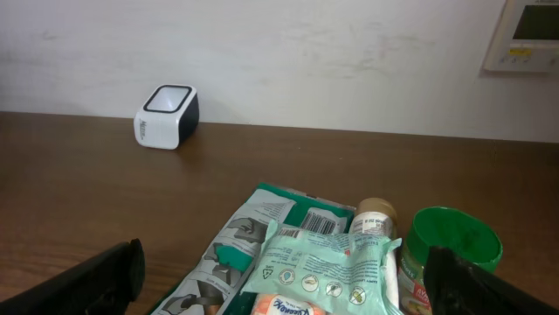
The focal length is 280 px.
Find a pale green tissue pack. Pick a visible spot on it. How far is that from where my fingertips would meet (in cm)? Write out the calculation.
Where the fingertips would meet: pixel (276, 260), depth ≈ 9.5 cm
Pale green tissue pack: pixel (317, 268), depth ≈ 22.9 cm
Forward = object depth - fingertip depth = 22.9 - 9.5 = 13.4 cm
Right of the fingertips ≈ 3.3 cm
Down from the fingertips ≈ 5.6 cm
Straight-line distance = √(forward² + right² + down²) = √(13.4² + 3.3² + 5.6²) = 14.9 cm
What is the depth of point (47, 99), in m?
0.664
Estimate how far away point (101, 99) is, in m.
0.648
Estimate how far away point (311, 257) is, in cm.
23.8
